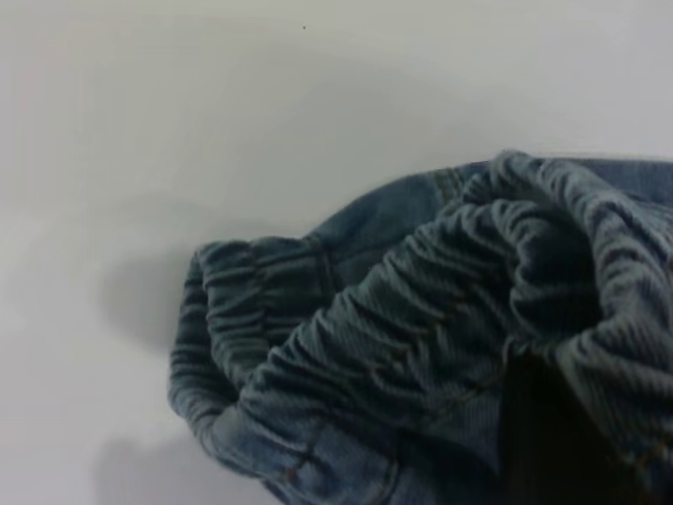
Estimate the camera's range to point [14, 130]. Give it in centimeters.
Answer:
Around 22.0 cm.
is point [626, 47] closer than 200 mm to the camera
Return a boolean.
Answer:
False
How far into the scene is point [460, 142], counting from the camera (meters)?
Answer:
Its depth is about 0.255 m.
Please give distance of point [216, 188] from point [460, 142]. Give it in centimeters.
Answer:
Estimated: 9.7 cm.
